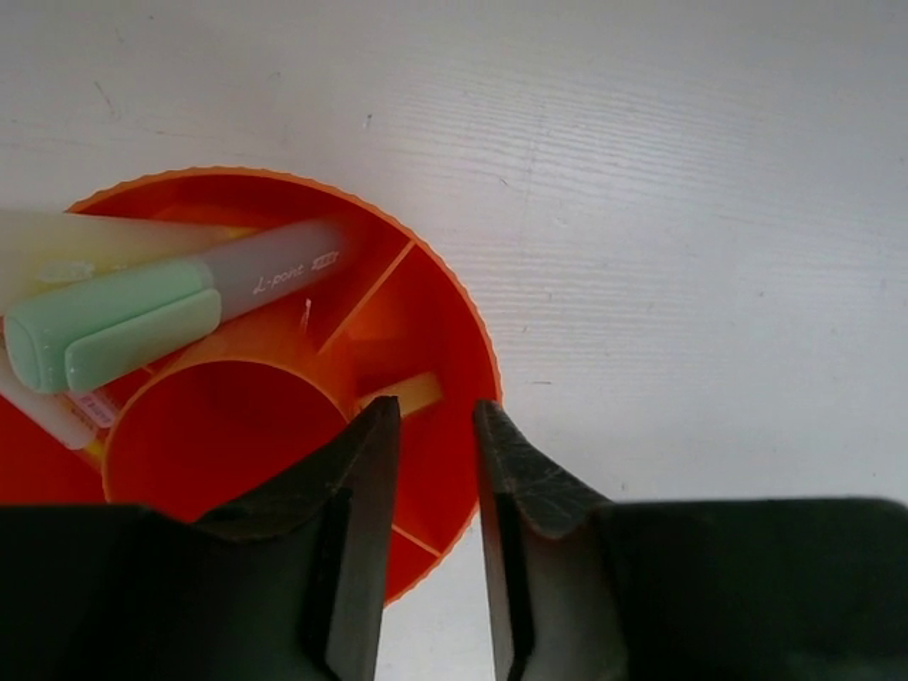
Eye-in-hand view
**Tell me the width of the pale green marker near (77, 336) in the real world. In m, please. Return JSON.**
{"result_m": 0.021}

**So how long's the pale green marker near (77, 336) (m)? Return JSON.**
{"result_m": 0.087}

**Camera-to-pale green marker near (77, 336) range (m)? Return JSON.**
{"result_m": 0.118}

